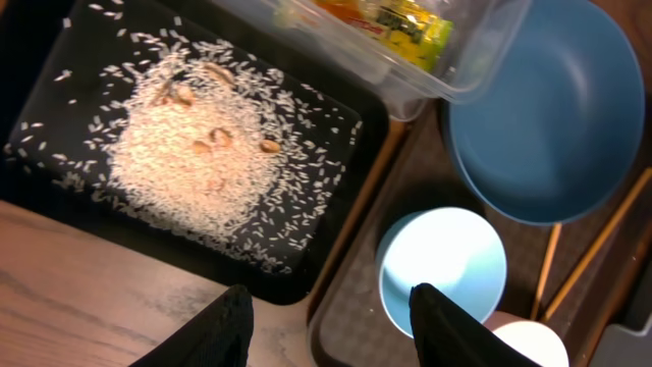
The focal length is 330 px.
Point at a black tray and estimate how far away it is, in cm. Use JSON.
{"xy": [31, 193], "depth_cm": 25.2}
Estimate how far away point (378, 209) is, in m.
0.316
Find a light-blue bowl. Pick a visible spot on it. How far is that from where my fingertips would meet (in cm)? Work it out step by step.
Where the fingertips would meet: pixel (324, 301), depth ≈ 9.5 cm
Light-blue bowl: pixel (440, 249), depth ≈ 32.9 cm
Forward = object depth − fingertip depth = 32.9 − 9.5 = 23.4 cm
Right of the fingertips ≈ 11.3 cm
Down from the fingertips ≈ 3.1 cm
Distance = √(forward² + right² + down²) = √(23.4² + 11.3² + 3.1²) = 26.2 cm
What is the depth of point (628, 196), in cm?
37.2
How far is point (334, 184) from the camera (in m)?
0.307
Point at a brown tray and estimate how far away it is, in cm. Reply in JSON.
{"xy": [357, 339], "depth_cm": 32.5}
